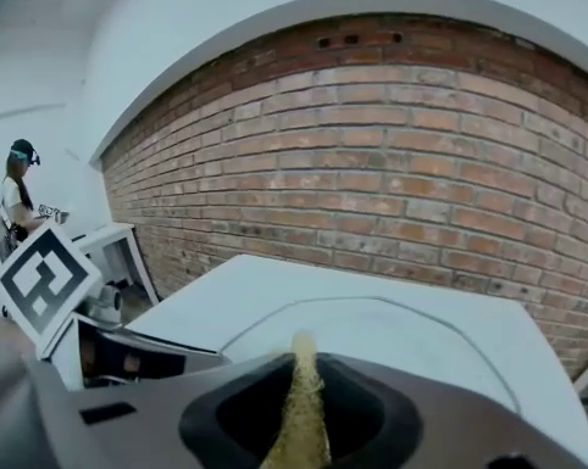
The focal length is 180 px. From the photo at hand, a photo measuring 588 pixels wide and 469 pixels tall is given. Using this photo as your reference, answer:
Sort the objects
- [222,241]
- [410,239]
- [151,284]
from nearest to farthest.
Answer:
[410,239] < [222,241] < [151,284]

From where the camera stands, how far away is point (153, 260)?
4.042 feet

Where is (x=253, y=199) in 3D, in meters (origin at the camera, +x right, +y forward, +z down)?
(-0.143, 0.645, -0.125)

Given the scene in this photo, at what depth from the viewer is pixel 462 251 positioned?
385mm

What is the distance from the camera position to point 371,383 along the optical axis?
0.186 feet

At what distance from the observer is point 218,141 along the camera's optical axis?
64.5cm

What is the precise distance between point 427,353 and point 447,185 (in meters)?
0.395

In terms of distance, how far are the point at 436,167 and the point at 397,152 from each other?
0.103 m

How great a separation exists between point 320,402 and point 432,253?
507mm

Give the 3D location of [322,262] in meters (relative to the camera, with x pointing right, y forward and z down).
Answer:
(0.093, 0.588, 0.091)

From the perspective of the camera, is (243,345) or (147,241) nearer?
(243,345)

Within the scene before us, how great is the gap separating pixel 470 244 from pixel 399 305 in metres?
0.296

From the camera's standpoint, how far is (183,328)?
0.277 meters

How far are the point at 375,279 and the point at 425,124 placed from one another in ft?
1.322

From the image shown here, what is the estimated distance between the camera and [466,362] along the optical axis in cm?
16.5

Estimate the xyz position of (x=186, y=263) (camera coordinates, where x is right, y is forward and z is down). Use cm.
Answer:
(-62.7, 98.7, 15.5)

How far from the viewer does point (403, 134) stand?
0.394 meters

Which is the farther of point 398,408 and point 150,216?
point 150,216

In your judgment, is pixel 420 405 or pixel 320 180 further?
pixel 320 180

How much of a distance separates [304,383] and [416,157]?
0.511m

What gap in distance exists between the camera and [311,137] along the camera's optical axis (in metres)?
0.499

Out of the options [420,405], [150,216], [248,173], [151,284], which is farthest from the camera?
[151,284]

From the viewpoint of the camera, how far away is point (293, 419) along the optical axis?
0.233 feet
